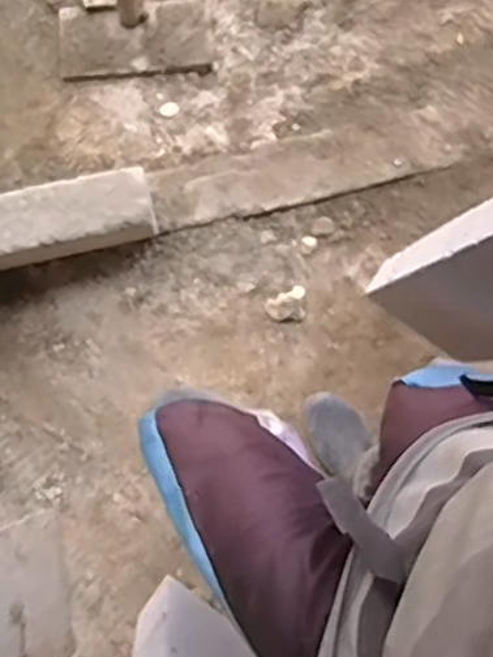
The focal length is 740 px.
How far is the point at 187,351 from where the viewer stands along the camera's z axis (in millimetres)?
1418

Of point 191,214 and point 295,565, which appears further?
point 191,214

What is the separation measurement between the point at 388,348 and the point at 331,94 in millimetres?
513

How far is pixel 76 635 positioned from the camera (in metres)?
1.395

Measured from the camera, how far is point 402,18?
1.452m

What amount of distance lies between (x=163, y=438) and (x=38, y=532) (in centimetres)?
63.3

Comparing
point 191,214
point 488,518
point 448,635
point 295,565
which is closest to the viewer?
point 448,635

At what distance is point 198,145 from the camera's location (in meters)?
1.434

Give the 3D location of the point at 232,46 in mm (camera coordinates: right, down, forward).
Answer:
(-27, -575, 1437)

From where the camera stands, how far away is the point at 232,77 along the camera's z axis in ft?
4.697

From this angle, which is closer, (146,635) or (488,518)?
(488,518)

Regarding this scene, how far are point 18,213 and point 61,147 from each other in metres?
0.318

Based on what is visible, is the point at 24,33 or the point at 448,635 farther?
the point at 24,33

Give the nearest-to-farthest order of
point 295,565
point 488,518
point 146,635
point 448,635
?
point 448,635, point 488,518, point 295,565, point 146,635

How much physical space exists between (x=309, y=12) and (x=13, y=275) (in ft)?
2.623

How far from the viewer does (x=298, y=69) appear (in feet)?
4.737

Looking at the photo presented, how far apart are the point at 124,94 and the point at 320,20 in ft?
1.416

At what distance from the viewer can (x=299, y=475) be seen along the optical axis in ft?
2.430

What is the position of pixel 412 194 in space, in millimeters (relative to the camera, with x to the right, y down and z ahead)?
(323, -261, 1421)

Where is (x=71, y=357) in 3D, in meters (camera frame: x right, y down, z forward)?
(-0.337, 0.053, 1.419)

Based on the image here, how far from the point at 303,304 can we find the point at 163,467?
26.31 inches

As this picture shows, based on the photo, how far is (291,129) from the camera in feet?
4.688

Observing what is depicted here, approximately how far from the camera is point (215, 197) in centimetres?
136.8
